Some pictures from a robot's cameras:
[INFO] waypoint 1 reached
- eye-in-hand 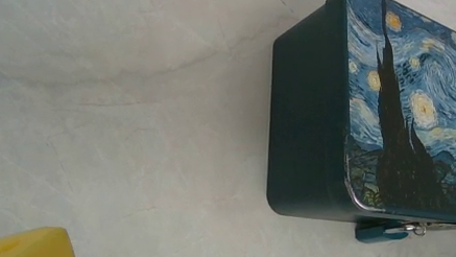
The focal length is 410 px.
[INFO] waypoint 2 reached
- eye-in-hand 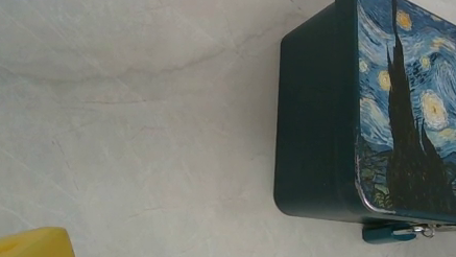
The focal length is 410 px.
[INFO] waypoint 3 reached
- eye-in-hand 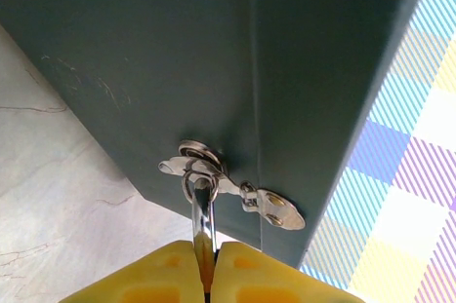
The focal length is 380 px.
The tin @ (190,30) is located 0.060 metres from the end effector's fingertips.
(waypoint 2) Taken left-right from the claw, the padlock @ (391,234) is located 0.072 metres right.
